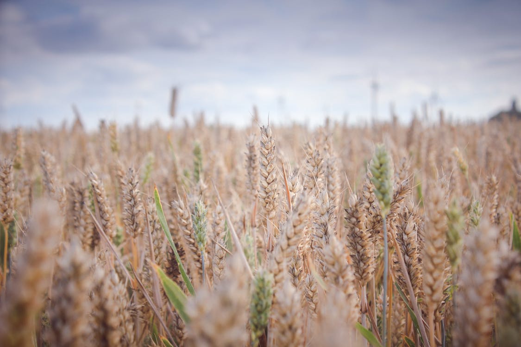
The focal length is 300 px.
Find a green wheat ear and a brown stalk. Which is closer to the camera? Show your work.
Green wheat ear: at (454, 233), depth ≈ 31.1 cm
Brown stalk: at (233, 233), depth ≈ 34.6 cm
Compare the depths: 31.1 < 34.6
Closer: green wheat ear
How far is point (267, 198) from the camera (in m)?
0.448
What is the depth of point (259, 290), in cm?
28.4
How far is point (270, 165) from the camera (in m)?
0.447
